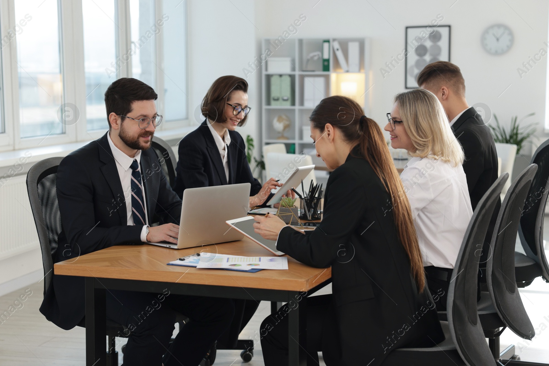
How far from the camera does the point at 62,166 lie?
204 centimetres

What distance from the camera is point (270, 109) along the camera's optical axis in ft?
22.8

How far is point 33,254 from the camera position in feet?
13.1

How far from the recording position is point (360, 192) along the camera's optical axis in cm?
165

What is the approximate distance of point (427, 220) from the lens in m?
2.00

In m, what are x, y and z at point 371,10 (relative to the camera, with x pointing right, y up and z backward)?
(1.17, 2.09, -6.58)

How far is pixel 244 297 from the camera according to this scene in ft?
5.32

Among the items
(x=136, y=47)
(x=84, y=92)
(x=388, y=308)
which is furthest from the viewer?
(x=136, y=47)

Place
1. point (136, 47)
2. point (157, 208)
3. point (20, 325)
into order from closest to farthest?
point (157, 208), point (20, 325), point (136, 47)

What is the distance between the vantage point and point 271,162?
467cm

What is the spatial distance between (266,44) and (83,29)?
101 inches

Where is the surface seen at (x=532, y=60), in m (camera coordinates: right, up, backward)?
(2.94, 1.40, -6.18)

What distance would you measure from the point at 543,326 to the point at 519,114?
12.1 ft

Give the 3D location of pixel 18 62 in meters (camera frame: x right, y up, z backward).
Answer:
(-1.88, 0.89, -3.97)

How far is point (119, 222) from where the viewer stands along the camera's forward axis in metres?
2.15

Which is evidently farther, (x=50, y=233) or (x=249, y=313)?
(x=249, y=313)

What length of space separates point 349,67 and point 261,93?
114cm

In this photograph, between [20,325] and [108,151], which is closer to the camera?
[108,151]

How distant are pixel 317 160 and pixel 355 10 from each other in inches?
86.7

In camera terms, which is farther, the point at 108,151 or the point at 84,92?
the point at 84,92

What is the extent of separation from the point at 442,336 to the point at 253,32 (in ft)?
17.4

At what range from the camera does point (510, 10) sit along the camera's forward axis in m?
6.18

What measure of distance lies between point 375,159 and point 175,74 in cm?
502
